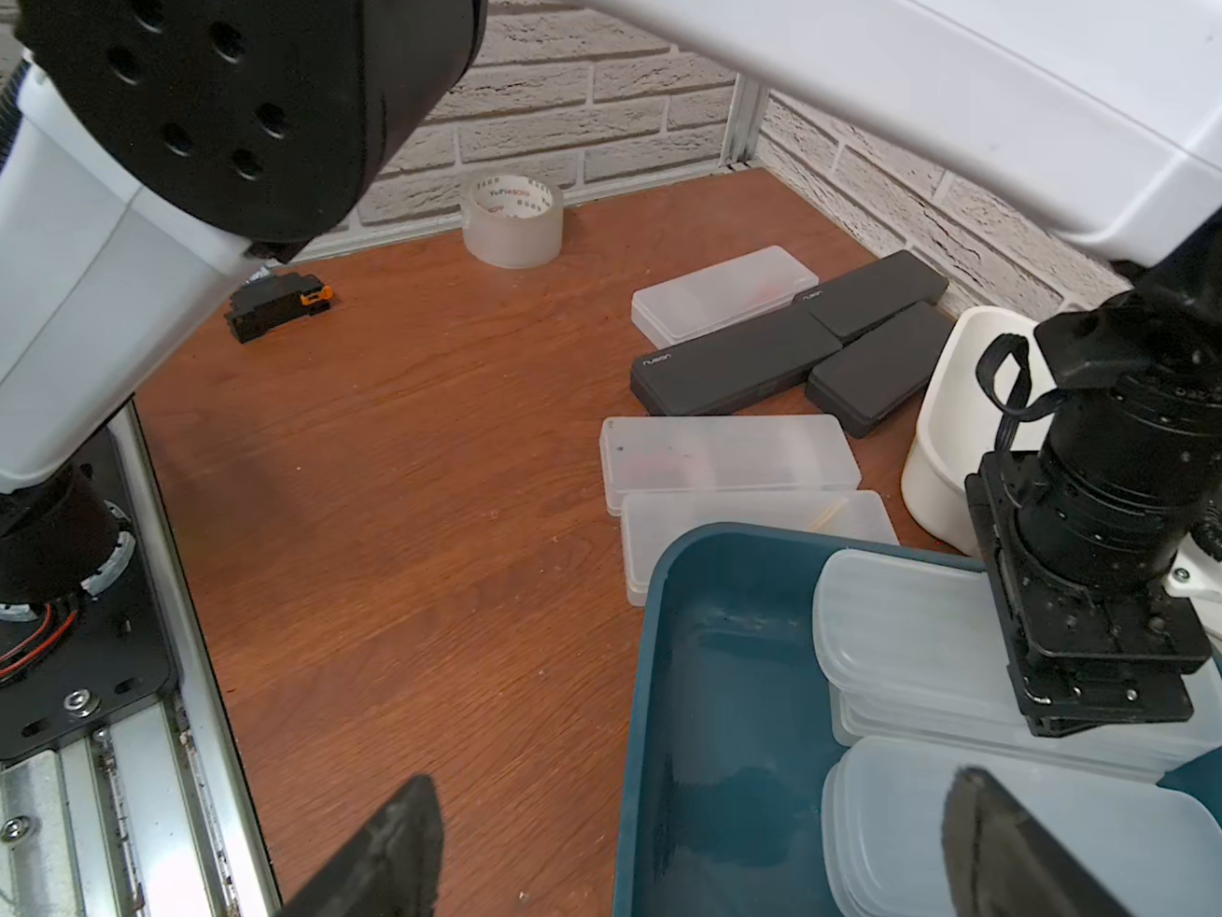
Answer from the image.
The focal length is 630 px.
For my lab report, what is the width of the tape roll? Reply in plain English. The physical width of the tape roll comes out to 0.09 m.
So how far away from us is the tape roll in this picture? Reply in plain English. The tape roll lies at roughly 0.64 m from the camera.
